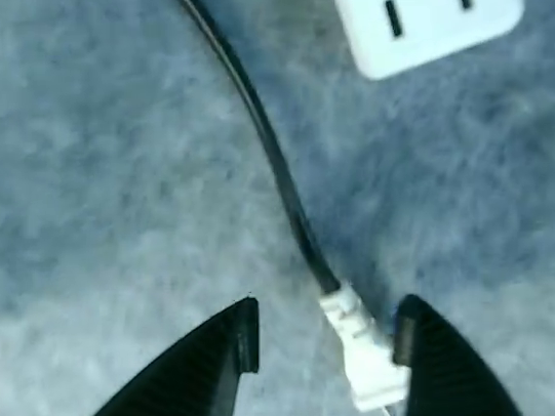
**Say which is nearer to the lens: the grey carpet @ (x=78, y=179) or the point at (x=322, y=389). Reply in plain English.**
The nearer one is the grey carpet @ (x=78, y=179).

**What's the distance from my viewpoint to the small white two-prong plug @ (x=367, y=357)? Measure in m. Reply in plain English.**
0.138 m from the camera.

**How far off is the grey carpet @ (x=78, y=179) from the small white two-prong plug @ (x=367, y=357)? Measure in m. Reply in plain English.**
Just about 0.099 m.

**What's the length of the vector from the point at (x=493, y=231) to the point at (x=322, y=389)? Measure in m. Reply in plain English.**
~0.082 m

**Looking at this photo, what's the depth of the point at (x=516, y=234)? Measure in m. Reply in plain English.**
Depth: 0.141 m.

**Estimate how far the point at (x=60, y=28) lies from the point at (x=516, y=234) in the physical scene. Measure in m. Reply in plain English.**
About 0.138 m apart.

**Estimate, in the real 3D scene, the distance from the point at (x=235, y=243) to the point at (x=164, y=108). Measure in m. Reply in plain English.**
Just about 0.045 m.

